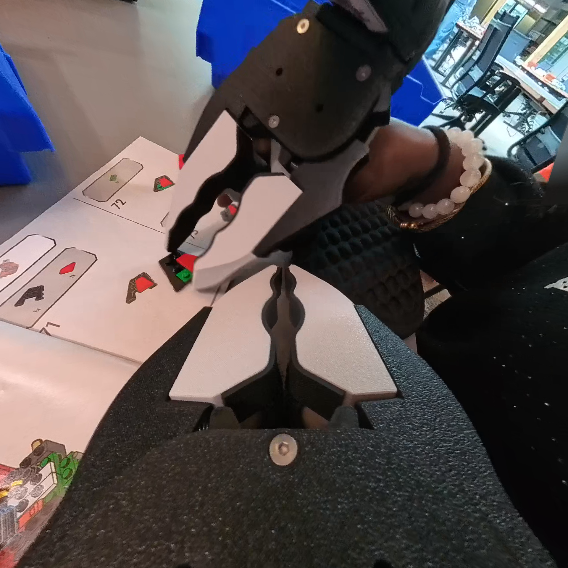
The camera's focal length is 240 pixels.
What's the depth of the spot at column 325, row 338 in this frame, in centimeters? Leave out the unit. 8.1
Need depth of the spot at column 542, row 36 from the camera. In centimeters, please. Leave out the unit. 346.0
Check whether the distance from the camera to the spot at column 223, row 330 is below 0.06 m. no
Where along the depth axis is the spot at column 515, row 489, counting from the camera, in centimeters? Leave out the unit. 13.8
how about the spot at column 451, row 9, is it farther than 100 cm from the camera yes
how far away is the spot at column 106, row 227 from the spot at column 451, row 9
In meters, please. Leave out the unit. 5.183
